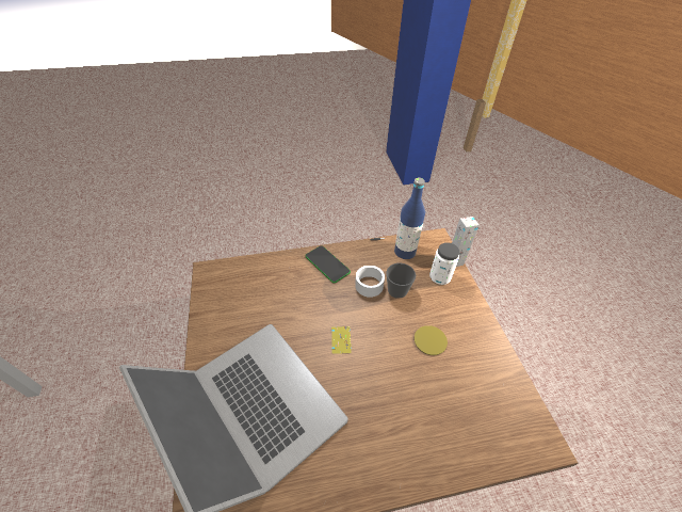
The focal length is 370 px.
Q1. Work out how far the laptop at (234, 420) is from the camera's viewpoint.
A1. 90.2 centimetres.

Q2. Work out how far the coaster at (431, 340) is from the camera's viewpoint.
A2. Around 106.5 centimetres.

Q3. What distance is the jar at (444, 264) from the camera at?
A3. 113.1 centimetres, roughly.

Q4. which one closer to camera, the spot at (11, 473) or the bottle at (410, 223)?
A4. The bottle at (410, 223) is in front.

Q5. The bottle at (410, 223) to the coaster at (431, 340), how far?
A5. Straight line: 35.9 centimetres.

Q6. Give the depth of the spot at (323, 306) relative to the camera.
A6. Close to 114.5 centimetres.

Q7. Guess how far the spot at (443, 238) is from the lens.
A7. Close to 135.4 centimetres.

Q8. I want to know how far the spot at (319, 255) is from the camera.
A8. The depth is 127.8 centimetres.

